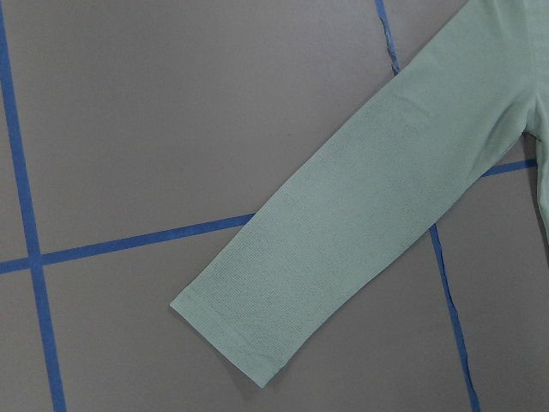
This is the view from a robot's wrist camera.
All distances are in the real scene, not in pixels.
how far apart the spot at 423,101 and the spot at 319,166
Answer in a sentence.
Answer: I get 6.0 inches.
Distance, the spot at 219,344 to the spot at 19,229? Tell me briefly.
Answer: Roughly 8.2 inches.
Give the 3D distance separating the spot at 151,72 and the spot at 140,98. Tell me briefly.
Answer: Around 1.2 inches, point to point.
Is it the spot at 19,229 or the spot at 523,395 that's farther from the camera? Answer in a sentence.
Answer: The more distant is the spot at 523,395.
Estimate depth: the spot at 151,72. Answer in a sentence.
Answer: The spot at 151,72 sits about 15.7 inches away.
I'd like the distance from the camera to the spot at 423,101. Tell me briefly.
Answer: Approximately 18.3 inches.
